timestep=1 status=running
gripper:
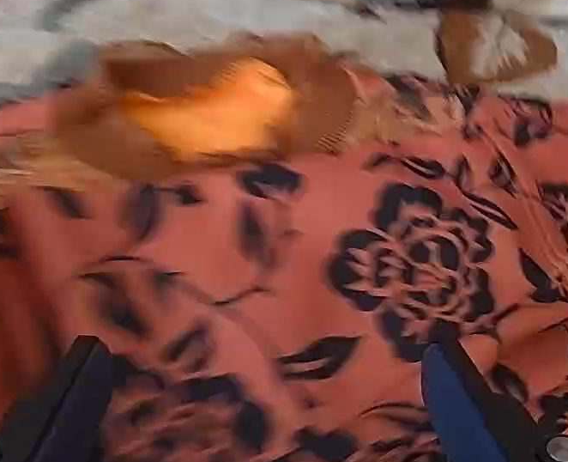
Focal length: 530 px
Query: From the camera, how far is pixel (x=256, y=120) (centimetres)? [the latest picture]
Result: 25.8
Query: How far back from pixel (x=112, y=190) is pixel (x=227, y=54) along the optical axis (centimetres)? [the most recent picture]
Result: 7.4
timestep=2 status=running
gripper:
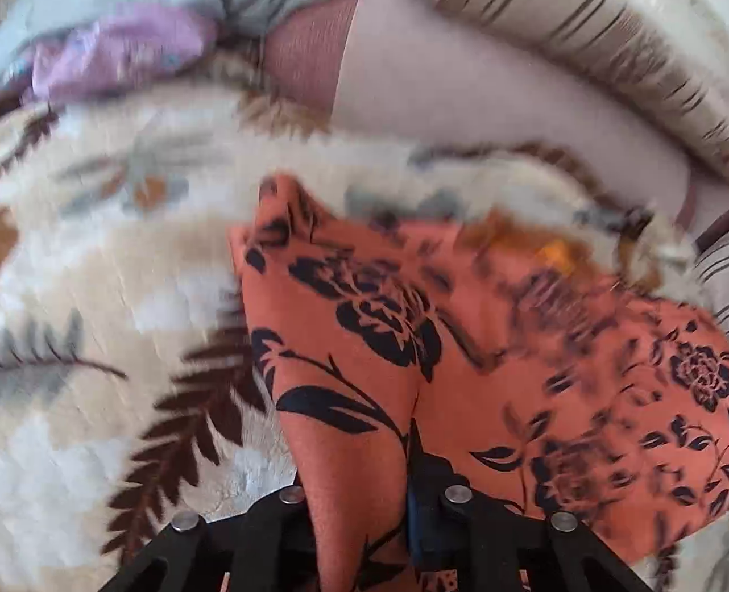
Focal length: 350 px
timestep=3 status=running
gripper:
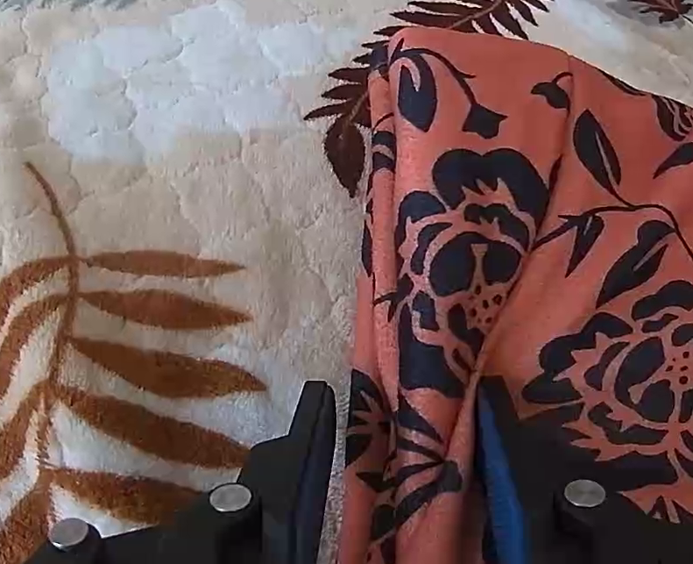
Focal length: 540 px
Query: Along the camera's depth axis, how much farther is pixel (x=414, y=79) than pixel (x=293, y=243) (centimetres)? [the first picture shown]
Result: 10.6
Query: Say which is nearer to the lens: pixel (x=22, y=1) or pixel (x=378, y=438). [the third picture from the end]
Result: pixel (x=378, y=438)
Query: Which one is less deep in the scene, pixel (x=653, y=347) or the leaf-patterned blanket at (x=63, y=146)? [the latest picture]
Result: pixel (x=653, y=347)
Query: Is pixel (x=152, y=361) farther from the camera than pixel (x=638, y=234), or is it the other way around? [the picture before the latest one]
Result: pixel (x=638, y=234)
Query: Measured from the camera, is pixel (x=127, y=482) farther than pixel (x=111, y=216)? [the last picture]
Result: No
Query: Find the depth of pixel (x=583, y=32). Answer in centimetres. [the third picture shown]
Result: 25.8
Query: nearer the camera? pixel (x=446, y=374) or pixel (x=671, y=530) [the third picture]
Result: pixel (x=671, y=530)
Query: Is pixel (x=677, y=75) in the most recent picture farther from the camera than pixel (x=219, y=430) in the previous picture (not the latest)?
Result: Yes
